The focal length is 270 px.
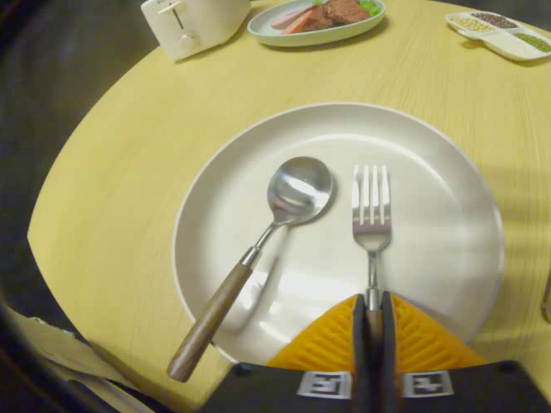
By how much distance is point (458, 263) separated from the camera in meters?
0.139

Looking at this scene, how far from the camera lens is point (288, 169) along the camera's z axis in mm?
207

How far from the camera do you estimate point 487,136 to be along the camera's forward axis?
0.181 m

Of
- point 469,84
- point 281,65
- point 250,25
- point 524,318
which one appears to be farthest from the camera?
point 250,25

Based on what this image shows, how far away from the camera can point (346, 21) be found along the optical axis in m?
0.294

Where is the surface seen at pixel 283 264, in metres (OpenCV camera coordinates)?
(0.004, 0.046, 0.188)

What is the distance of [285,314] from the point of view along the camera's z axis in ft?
0.566

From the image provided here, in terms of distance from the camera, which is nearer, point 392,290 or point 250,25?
point 392,290

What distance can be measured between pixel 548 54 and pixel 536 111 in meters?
0.174

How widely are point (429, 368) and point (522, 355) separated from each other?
0.422 ft

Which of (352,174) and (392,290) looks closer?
(392,290)

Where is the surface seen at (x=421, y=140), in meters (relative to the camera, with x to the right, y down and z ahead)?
(0.106, -0.058, 0.175)

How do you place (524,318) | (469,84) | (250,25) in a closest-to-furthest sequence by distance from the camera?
(524,318) < (469,84) < (250,25)

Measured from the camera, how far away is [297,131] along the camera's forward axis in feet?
0.716

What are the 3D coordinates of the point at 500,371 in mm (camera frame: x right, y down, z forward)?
(59, 60, 45)

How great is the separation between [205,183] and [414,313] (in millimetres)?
176

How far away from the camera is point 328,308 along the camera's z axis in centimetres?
16.5

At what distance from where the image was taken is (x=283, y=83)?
11.48 inches

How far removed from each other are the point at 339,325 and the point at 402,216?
0.101 metres

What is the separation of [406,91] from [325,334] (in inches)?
10.47

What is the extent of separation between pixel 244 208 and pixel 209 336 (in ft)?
0.372

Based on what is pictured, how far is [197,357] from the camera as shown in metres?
0.127

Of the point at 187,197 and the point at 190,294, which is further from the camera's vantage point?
the point at 187,197
